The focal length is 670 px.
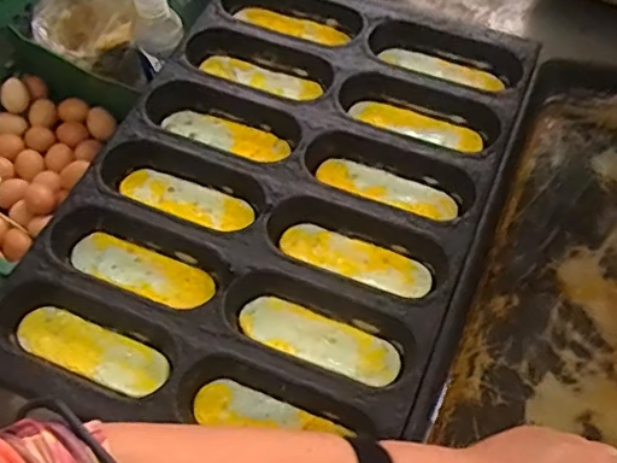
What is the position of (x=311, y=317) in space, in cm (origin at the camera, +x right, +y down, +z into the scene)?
(0.3, 8.5, 64.9)

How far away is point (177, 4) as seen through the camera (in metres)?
1.212

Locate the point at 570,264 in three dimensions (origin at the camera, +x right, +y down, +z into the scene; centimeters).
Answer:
(26.6, 3.5, 68.5)

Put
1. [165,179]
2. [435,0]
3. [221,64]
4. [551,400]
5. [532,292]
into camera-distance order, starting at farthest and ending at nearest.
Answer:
[435,0], [221,64], [165,179], [532,292], [551,400]

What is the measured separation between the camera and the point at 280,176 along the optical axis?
710 mm

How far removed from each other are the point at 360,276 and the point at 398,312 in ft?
0.227

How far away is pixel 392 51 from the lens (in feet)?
2.816

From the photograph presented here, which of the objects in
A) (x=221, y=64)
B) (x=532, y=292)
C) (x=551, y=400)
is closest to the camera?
(x=551, y=400)

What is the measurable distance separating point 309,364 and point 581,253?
30.6 cm

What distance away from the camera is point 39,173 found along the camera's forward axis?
3.142 ft

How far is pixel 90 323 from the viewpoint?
2.142 ft

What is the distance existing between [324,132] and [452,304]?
9.62 inches

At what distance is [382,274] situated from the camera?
2.232 ft

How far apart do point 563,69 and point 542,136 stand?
0.097 m

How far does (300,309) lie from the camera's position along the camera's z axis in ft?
2.147

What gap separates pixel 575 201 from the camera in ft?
2.393

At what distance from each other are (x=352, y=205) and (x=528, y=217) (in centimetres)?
19.1

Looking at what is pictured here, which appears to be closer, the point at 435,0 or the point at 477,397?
the point at 477,397

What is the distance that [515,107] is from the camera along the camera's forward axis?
0.756m

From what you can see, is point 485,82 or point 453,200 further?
point 485,82

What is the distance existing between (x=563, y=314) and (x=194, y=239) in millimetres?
370

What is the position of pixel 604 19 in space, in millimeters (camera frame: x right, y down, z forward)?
(429, -304, 999)

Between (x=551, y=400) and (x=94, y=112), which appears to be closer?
(x=551, y=400)
